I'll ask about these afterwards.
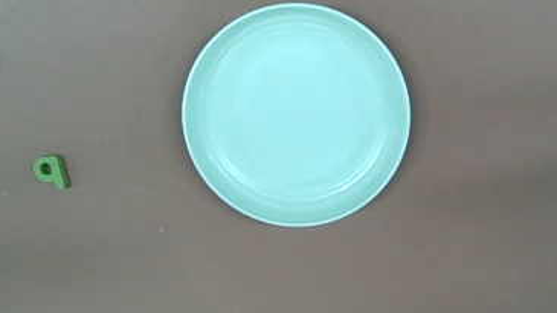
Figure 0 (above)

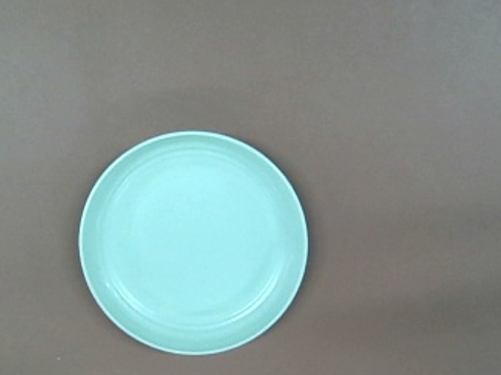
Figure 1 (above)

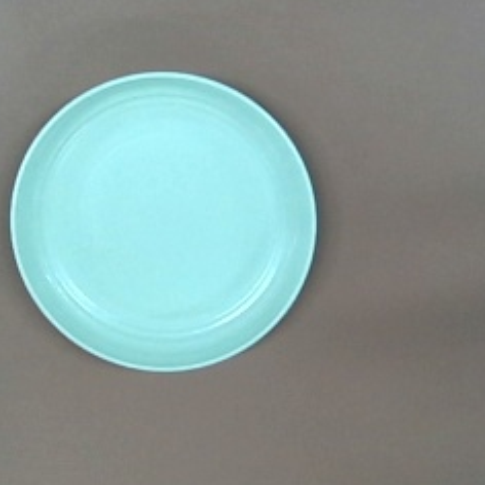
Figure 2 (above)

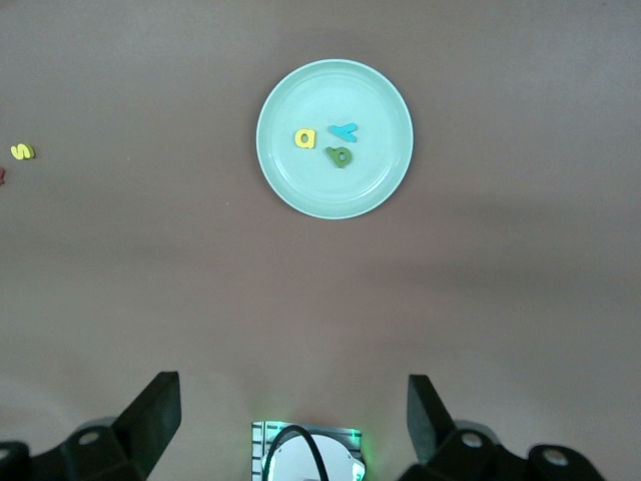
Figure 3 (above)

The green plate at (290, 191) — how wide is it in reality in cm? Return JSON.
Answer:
{"answer_cm": 20.0}
